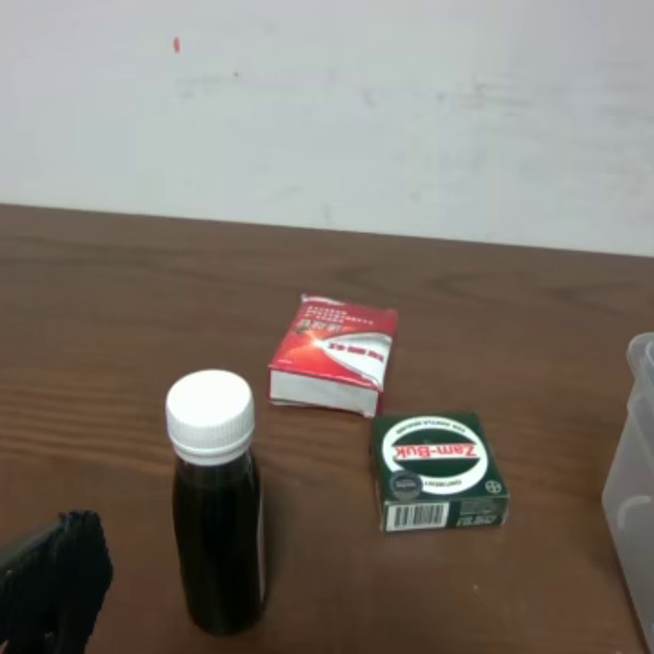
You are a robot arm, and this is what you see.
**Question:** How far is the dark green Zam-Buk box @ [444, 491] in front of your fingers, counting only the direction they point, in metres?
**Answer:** 0.154

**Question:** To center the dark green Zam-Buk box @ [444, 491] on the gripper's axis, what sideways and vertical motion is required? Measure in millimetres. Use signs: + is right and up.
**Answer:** 35, -127

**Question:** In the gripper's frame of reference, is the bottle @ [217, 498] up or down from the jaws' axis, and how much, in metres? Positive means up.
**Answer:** -0.073

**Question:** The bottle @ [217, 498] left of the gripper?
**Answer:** yes

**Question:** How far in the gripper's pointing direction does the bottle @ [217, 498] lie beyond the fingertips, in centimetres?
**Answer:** 8.9

